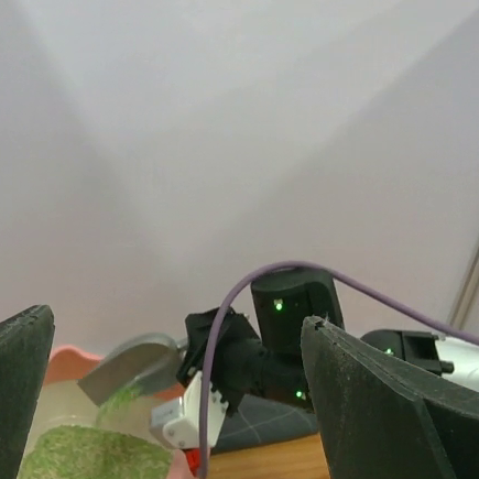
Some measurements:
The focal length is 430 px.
> Before grasping the scoop at (144,362), should you move the gripper right? (Y/N)
N
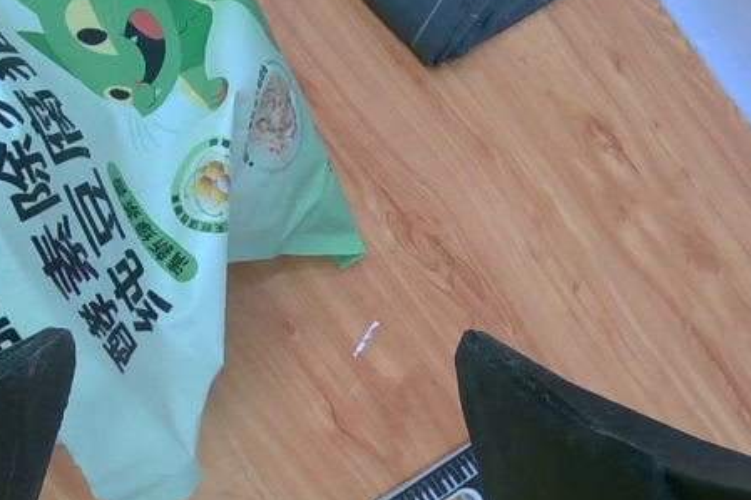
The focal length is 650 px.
> Before grasping the green-and-white litter bag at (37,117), should you move the gripper right? (Y/N)
N
